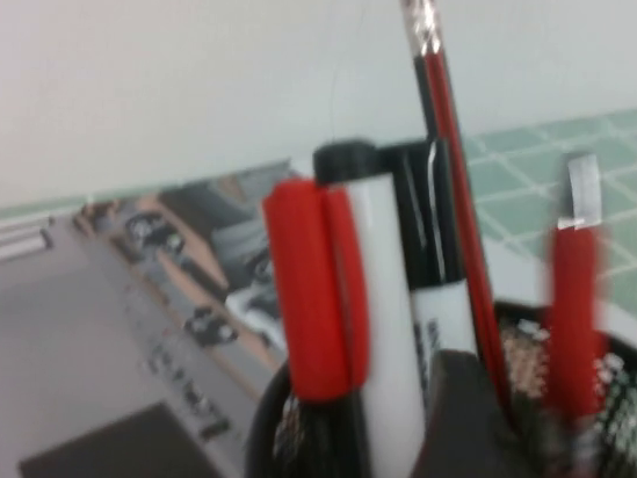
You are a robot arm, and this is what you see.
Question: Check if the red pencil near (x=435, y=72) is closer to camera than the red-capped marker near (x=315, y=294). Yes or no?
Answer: no

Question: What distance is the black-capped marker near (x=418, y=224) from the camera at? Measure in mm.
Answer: about 132 millimetres

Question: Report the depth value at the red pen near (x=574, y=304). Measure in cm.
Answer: about 14.3 centimetres

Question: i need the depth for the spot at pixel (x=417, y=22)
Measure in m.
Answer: about 0.148 metres

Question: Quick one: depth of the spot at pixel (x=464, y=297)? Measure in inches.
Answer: about 5.5 inches

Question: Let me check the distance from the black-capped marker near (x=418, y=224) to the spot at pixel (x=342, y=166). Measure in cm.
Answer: about 2.0 centimetres

